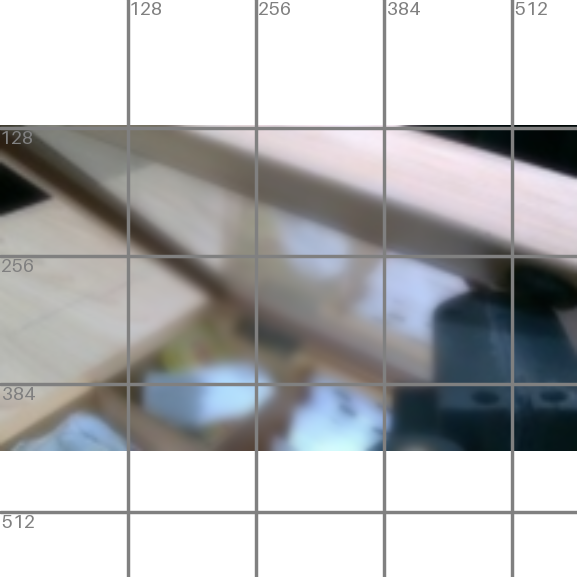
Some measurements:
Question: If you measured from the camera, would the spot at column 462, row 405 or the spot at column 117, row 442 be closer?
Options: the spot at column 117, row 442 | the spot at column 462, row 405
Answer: the spot at column 462, row 405

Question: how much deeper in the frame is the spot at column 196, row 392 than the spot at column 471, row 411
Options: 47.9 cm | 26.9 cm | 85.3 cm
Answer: 26.9 cm

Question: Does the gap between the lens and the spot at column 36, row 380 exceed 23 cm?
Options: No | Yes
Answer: Yes

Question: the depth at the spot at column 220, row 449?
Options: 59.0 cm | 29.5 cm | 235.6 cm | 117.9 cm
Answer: 29.5 cm

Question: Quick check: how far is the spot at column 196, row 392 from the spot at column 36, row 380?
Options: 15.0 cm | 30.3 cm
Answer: 15.0 cm

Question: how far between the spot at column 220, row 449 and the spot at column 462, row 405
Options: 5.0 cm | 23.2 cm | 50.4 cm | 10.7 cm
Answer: 23.2 cm

